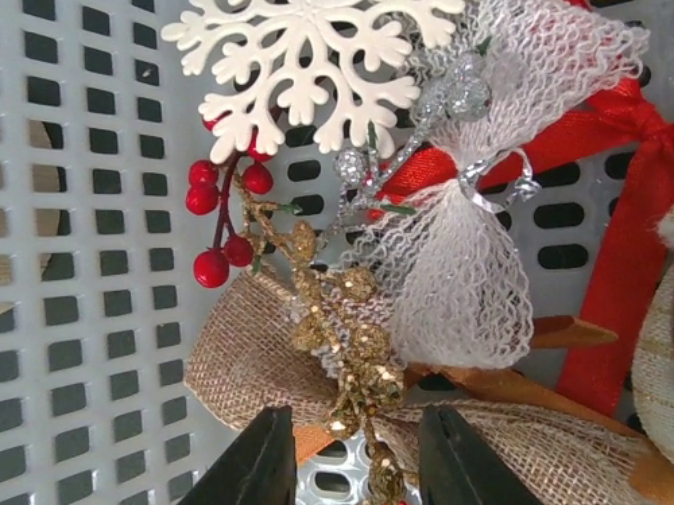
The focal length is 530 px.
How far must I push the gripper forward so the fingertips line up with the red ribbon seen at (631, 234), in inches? 1.2
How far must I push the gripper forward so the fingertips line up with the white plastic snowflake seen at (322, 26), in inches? 2.8
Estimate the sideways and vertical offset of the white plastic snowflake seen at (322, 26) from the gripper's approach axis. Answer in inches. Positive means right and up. -0.4, 2.5
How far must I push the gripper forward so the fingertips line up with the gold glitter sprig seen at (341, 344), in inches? 1.2
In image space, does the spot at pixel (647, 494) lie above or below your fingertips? below
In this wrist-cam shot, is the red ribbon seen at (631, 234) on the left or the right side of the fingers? right
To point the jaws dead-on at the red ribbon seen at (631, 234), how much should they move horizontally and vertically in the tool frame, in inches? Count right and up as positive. 2.3, 1.0
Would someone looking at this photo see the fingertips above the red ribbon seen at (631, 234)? no
